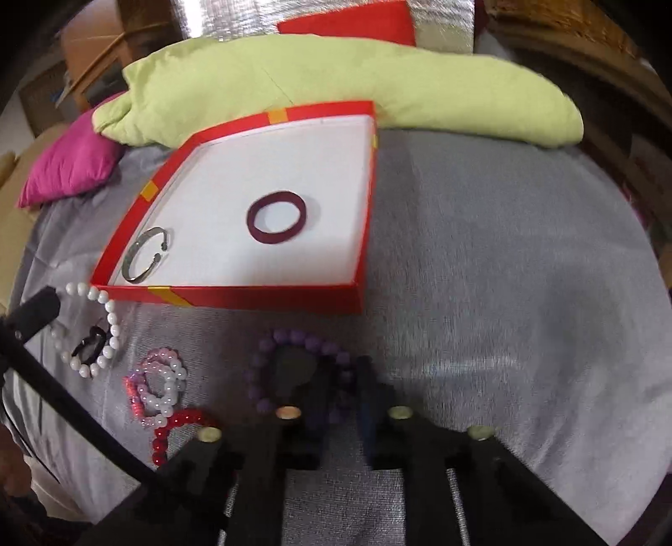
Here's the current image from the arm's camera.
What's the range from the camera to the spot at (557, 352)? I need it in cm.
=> 11.3 cm.
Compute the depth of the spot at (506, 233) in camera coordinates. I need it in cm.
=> 16.3 cm.
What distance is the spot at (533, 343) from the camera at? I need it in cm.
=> 11.9 cm.
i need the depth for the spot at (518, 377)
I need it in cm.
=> 11.1 cm.
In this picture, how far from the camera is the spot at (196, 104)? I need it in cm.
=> 25.1 cm.
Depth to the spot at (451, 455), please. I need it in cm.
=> 6.2 cm.
